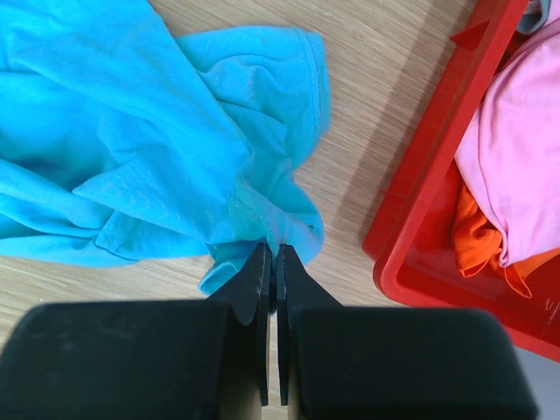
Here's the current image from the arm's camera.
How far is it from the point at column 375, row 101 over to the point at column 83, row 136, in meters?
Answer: 0.244 m
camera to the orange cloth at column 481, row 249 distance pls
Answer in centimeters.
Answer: 29.6 cm, roughly.
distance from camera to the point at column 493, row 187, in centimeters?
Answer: The camera is 31.4 cm from the point at column 493, row 187.
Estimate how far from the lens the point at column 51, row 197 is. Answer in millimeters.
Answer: Estimated at 243 mm.
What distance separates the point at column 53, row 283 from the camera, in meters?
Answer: Around 0.283 m.
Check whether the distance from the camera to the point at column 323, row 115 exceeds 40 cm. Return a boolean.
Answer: False
